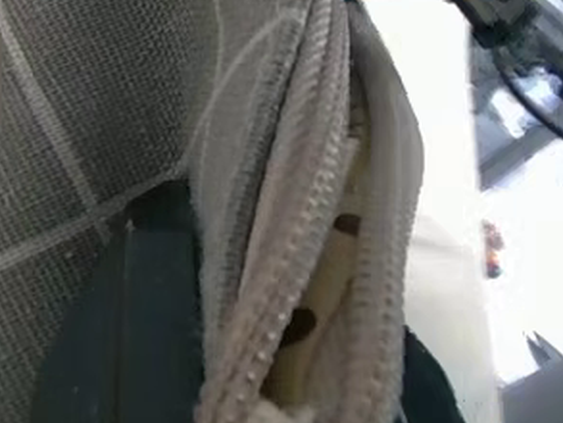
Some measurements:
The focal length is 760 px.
1. What is the direct line distance between pixel (252, 12) and pixel (421, 381)? In centimeters, please. Leave out the unit.
4.4
2. At what distance from the camera does pixel (135, 12) appear? In centimeters, please. Leave out the unit.
9.9
3. Looking at this photo, what's the depth of pixel (248, 75)? In centimeters, please. Leave out the unit.
7.9
4. Tell me the distance from the viewpoint to pixel (421, 381). In centimeters, please. Leave out the unit.
6.9
